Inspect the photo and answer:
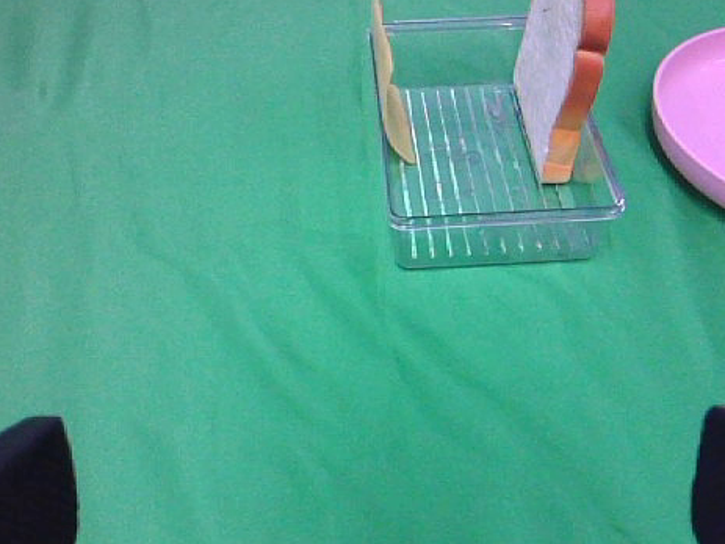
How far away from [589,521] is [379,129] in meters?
0.295

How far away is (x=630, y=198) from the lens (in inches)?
19.53

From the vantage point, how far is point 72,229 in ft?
1.579

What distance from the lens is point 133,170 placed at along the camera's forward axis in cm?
51.5

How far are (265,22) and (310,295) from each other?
27.7 cm

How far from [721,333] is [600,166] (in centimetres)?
11.6

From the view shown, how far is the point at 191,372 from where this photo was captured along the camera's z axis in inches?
16.42

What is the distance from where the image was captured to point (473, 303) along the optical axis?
444 mm

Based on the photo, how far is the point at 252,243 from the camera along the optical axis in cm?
47.4

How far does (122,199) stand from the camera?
49.7cm

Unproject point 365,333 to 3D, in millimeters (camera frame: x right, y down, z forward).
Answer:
(2, 34, 431)

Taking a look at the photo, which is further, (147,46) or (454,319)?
(147,46)

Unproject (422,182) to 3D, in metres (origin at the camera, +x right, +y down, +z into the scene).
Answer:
(0.039, -0.059, 0.505)

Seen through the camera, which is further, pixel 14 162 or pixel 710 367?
pixel 14 162

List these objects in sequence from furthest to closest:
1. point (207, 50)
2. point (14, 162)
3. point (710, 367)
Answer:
point (207, 50)
point (14, 162)
point (710, 367)

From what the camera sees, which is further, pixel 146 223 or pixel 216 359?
pixel 146 223

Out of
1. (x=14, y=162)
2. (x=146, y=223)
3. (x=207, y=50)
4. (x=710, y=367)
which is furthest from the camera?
(x=207, y=50)

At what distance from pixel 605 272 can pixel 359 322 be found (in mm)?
151

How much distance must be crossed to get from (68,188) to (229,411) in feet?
0.659

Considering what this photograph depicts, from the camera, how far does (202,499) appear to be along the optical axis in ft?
1.224

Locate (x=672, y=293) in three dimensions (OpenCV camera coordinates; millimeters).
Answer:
(181, 13, 448)

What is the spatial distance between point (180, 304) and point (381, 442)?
142 millimetres

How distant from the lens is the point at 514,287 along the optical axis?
1.480 feet
